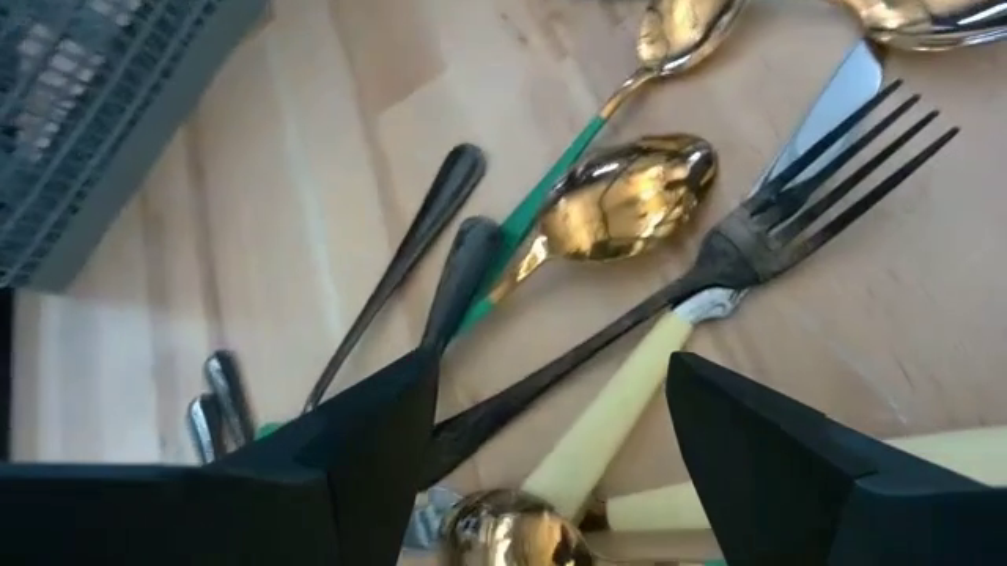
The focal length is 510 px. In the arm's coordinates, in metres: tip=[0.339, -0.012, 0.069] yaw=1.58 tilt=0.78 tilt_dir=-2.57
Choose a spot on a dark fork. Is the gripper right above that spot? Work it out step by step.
Dark fork: pixel (787, 195)
Where the gripper would land: (638, 398)
Offset right in the picture: about 0.053 m
Offset up in the picture: about 0.062 m
Picture right, in the arm's axes = (cos(yaw), sin(yaw)) = (cos(1.58), sin(1.58)) = (-0.009, 1.000)
Picture up, in the arm's axes = (-sin(yaw), cos(yaw)) = (-1.000, -0.009)
Move = offset right * picture right + offset up * picture up = 0.053 * (-0.009, 1.000) + 0.062 * (-1.000, -0.009) = (-0.062, 0.052) m
New position = tip + move = (0.339, -0.012) + (-0.062, 0.052) = (0.277, 0.040) m
Distance to move = sqrt((-0.062)^2 + 0.052^2) = 0.081 m
Lined up (within 0.02 m)? 0.081 >= 0.02, so no
